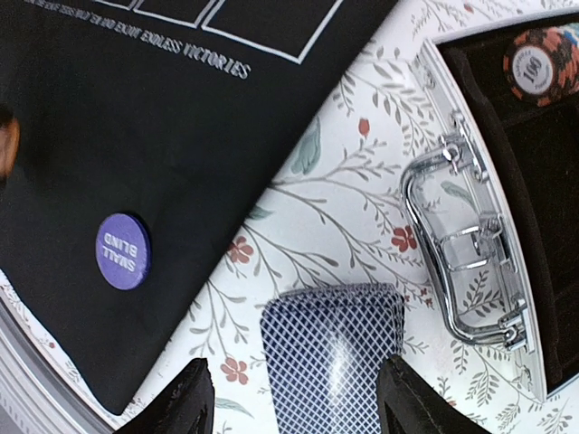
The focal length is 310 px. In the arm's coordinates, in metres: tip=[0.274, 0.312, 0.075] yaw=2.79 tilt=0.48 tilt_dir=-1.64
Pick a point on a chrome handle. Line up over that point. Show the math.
Chrome handle: at (503, 332)
Where the gripper would land: (307, 332)
Gap right in the picture: about 0.100 m
Gap up in the picture: about -0.007 m
Picture right, in the arm's axes = (cos(yaw), sin(yaw)) = (cos(2.79), sin(2.79)) = (-0.939, 0.344)
Picture up, in the arm's axes = (-sin(yaw), cos(yaw)) = (-0.344, -0.939)
Move = gap right * picture right + gap up * picture up = 0.100 * (-0.939, 0.344) + (-0.007) * (-0.344, -0.939) = (-0.091, 0.041) m
Goal = tip + move = (0.274, 0.312) + (-0.091, 0.041) = (0.183, 0.353) m
Length of the move = sqrt((-0.091)^2 + 0.041^2) = 0.100 m
Lined up to begin with (within 0.02 m)? 0.100 >= 0.02, so no
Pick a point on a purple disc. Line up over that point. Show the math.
Purple disc: at (123, 250)
Where the gripper would land: (307, 332)
Gap right in the picture: about -0.112 m
Gap up in the picture: about 0.036 m
Picture right, in the arm's axes = (cos(yaw), sin(yaw)) = (cos(2.79), sin(2.79)) = (-0.939, 0.344)
Picture up, in the arm's axes = (-sin(yaw), cos(yaw)) = (-0.344, -0.939)
Move = gap right * picture right + gap up * picture up = -0.112 * (-0.939, 0.344) + 0.036 * (-0.344, -0.939) = (0.093, -0.072) m
Goal = tip + move = (0.274, 0.312) + (0.093, -0.072) = (0.367, 0.240) m
Length of the move = sqrt(0.093^2 + (-0.072)^2) = 0.118 m
Lined up to begin with (within 0.02 m)? 0.118 >= 0.02, so no
